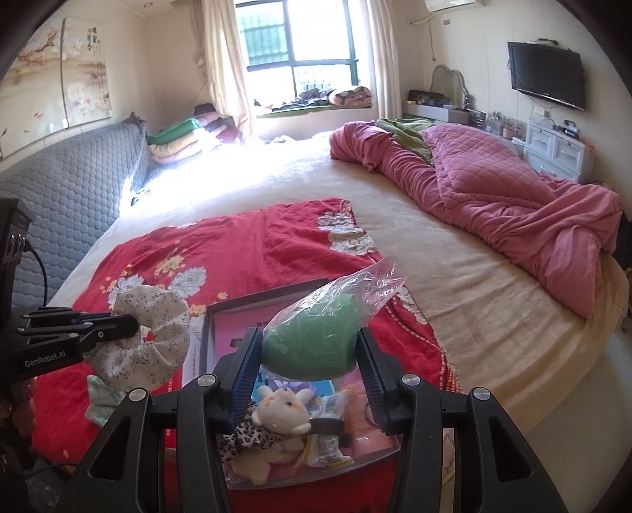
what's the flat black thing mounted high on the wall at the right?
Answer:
it's a flat-screen tv.
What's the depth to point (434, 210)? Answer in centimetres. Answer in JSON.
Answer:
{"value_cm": 59.9}
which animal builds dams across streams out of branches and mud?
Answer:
beavers build dams out of branches and mud.
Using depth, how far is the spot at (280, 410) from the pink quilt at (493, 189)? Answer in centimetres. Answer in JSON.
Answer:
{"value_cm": 69.3}
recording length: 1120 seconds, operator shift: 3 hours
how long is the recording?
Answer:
1120 seconds
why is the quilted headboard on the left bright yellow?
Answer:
it isn't yellow, it's bluish grey.
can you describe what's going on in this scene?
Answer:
a robot gripper is holding a green item in a clear plastic bag above a tray of soft toys and other small things. the tray sits on a red floral cloth on a big bed, with a rumpled pink quilt further back. behind it there's a bright window with curtains, and a tv on the wall.
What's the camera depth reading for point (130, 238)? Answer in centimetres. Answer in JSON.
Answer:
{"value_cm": 74.8}
